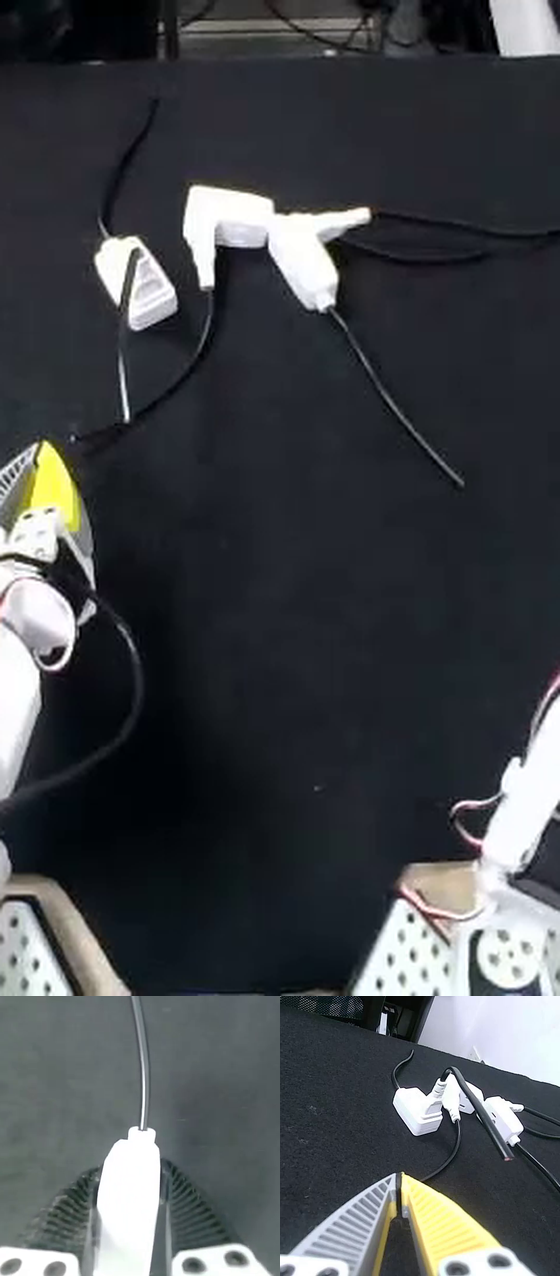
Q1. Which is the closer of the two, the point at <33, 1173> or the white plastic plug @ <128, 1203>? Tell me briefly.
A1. Should be the white plastic plug @ <128, 1203>.

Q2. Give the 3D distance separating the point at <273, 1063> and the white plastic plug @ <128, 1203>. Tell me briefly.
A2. About 13.7 cm, straight-line.

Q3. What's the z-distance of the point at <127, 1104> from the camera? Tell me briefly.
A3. I'd estimate 17.3 cm.

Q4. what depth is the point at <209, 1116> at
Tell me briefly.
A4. Its depth is about 18.0 cm.

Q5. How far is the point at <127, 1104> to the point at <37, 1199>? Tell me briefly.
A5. I'd say 8.8 cm.

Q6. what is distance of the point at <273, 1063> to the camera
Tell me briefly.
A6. The depth is 17.7 cm.

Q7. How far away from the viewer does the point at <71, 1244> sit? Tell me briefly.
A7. 8.3 cm.

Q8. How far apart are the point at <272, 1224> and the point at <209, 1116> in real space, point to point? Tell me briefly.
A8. My estimate is 10.6 cm.

